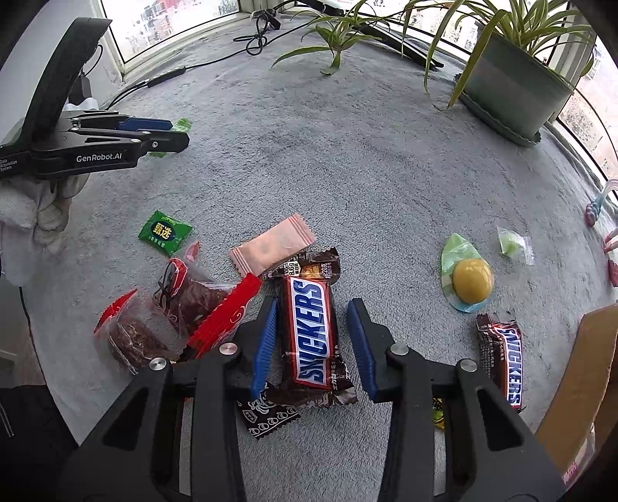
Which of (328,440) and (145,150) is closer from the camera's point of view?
(328,440)

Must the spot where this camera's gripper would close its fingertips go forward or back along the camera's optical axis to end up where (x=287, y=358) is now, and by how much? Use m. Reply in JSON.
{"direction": "back", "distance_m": 0.033}

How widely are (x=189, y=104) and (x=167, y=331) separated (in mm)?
242

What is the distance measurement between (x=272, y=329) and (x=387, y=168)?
0.138 metres

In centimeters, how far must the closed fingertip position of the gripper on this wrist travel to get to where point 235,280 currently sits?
4.8

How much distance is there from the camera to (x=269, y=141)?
0.590 feet

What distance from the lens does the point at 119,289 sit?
0.423ft

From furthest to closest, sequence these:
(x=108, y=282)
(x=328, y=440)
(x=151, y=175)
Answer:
(x=151, y=175) → (x=108, y=282) → (x=328, y=440)

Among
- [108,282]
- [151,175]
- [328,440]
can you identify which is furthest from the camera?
[151,175]

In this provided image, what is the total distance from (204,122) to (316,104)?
112 millimetres

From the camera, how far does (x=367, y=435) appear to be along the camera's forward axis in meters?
0.095

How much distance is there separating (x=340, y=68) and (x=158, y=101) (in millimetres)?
246

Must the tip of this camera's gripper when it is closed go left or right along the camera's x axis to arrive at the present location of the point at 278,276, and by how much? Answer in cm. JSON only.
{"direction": "left", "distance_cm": 1.8}

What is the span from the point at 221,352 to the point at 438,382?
7.5 centimetres

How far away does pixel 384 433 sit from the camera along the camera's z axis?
94 mm

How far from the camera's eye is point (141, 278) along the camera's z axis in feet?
0.436

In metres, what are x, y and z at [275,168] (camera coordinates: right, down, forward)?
(-0.025, -0.055, 0.167)

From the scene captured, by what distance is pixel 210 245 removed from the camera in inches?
5.62

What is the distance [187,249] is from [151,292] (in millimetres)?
39

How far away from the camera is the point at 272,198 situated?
0.156m

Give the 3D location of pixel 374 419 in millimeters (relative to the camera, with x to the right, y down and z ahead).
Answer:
(34, 94, 99)

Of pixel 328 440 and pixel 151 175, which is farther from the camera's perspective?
pixel 151 175

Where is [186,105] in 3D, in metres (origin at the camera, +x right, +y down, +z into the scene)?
(-0.145, -0.161, 0.216)

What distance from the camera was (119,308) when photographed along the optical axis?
0.109m

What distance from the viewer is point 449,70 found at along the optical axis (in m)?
0.267

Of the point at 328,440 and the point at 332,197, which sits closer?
the point at 328,440

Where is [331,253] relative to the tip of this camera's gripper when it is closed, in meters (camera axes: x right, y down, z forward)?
(0.010, -0.031, 0.002)
